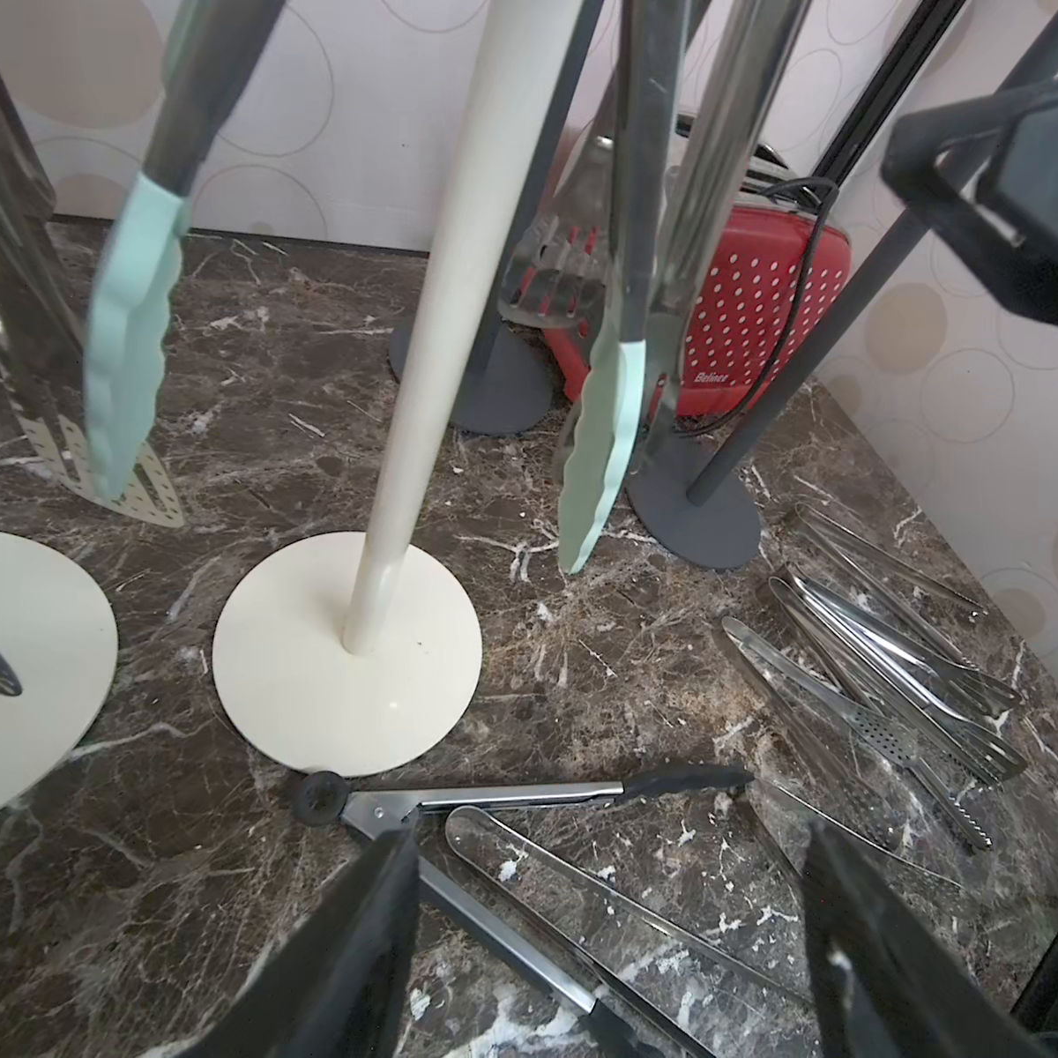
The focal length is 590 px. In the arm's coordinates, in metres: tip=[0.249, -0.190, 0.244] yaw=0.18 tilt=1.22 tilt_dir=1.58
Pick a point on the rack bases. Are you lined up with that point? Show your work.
Rack bases: pixel (354, 659)
Spot straight below the gripper: (379, 998)
Gap right in the picture ≈ -0.049 m
Gap up in the picture ≈ 0.139 m
Picture right, in the arm's axes = (cos(yaw), sin(yaw)) = (cos(0.18), sin(0.18)) = (0.984, 0.179)
Picture up, in the arm's axes = (-sin(yaw), cos(yaw)) = (-0.179, 0.984)
Move = gap right × picture right + gap up × picture up = -0.049 × (0.984, 0.179) + 0.139 × (-0.179, 0.984) = (-0.073, 0.128) m
Goal = tip + move = (0.249, -0.190) + (-0.073, 0.128) = (0.176, -0.062) m
Distance to move = √((-0.073)² + 0.128²) = 0.147 m
Lined up (within 0.02 m)? 0.147 ≥ 0.02, so no
